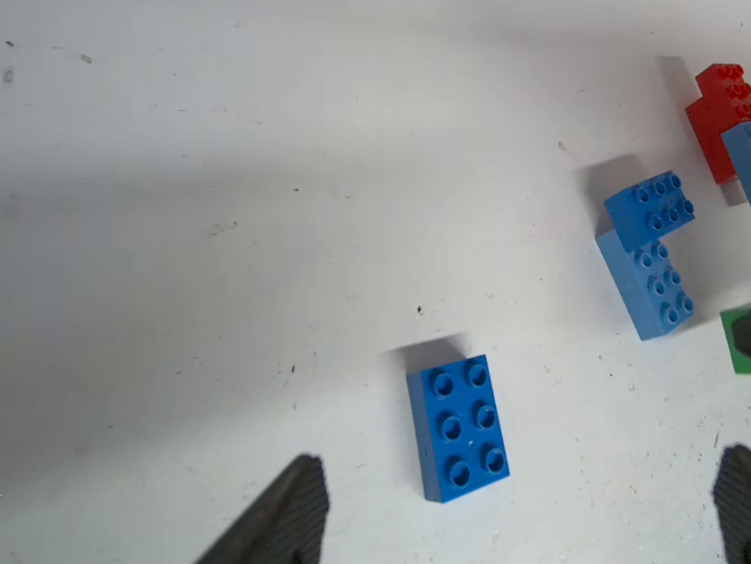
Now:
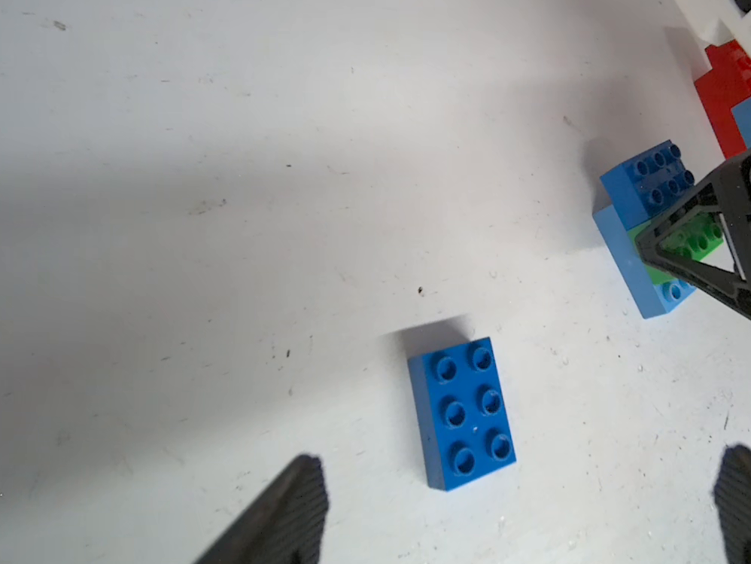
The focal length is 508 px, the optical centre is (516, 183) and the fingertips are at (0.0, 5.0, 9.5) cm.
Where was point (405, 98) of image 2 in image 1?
[407, 126]
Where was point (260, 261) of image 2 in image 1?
[268, 280]
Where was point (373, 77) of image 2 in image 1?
[377, 106]
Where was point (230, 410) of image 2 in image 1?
[238, 422]
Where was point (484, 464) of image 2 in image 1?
[479, 477]
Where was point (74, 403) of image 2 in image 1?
[91, 415]
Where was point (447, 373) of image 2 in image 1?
[444, 389]
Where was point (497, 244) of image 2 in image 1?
[494, 265]
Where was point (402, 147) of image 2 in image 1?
[403, 173]
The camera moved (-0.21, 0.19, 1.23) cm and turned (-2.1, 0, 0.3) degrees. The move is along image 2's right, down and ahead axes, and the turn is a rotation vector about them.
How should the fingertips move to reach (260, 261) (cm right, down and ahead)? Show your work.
Match in image 1: (268, 280)
Lens distortion: small
With the camera's turn undone = (268, 280) rotated by (2.1, 0, -0.3) degrees = (270, 262)
Disparity in x = 270 − 260 = 10 px
Pixels from centre = 270 − 516 = -246 px
Depth = (focal length × move right − pixels from centre × move ahead) / disparity = (508 × (-0.21) − (-246) × 1.23) / 10 = (-106.68 − (-302.58)) / 10 = 195.9 / 10 = 19.6 cm
Right of the camera ≈ -9.9 cm
Down from the camera ≈ 2.8 cm
Offset = (right, down, depth) − fingertips = (-9.9, 2.8, 19.6) − (0.0, 5.0, 9.5) = (-9.9, -2.2, 10.1) cm
Between the fingers? no
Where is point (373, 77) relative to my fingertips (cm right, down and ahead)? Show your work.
Match in image 1: (377, 106)
Lens distortion: small, but non-square pixels can throw off triangulation
Estimated depth ≈ 25.8 cm
Right of the camera ≈ -7.2 cm
Down from the camera ≈ -5.0 cm
Offset = (right, down, depth) − fingertips = (-7.2, -5.0, 25.8) − (0.0, 5.0, 9.5) = (-7.2, -10.0, 16.3) cm
Between the fingers? no
